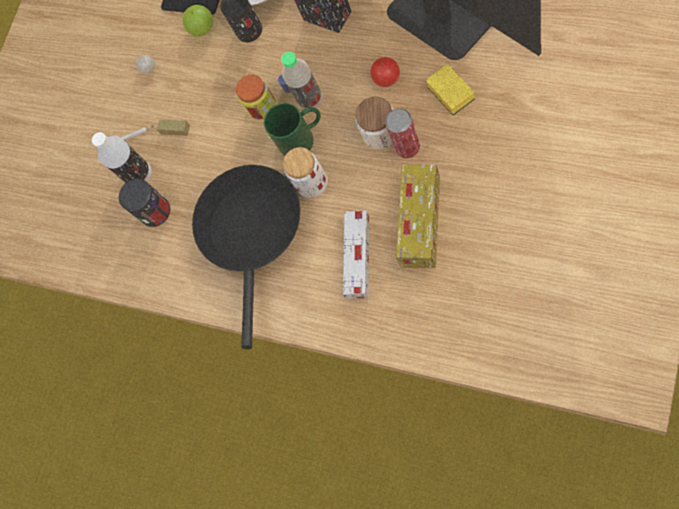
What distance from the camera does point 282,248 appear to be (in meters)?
1.792

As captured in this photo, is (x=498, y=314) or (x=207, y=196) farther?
(x=207, y=196)

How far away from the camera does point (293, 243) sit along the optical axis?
1.806m

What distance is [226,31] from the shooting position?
201.0cm

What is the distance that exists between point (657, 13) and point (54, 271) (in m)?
1.415

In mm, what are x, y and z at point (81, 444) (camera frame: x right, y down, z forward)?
(-792, 584, 2617)

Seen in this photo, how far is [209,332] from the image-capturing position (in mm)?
2636

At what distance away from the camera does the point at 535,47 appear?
1.702 metres

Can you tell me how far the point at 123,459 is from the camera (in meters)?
2.573

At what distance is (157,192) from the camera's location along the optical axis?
72.57 inches

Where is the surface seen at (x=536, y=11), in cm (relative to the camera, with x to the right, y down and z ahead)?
(36.6, -45.0, 158.2)

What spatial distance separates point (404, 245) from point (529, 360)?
1.061 feet

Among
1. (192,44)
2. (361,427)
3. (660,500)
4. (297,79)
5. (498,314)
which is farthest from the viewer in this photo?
(361,427)

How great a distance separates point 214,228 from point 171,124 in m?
0.275

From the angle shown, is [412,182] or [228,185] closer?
[412,182]

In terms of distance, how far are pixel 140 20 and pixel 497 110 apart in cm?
90.4

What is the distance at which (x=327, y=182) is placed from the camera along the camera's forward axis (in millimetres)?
1823
